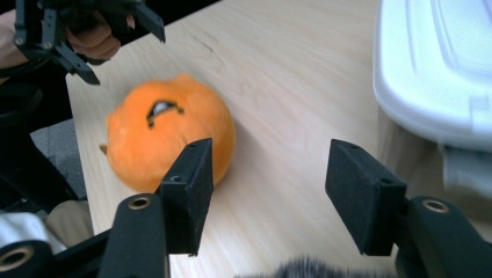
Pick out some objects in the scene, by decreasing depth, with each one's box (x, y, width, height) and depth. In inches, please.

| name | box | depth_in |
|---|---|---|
| orange plush toy | [106, 74, 130, 118] | 8.0 |
| plastic container with lid | [374, 0, 118, 198] | 5.5 |

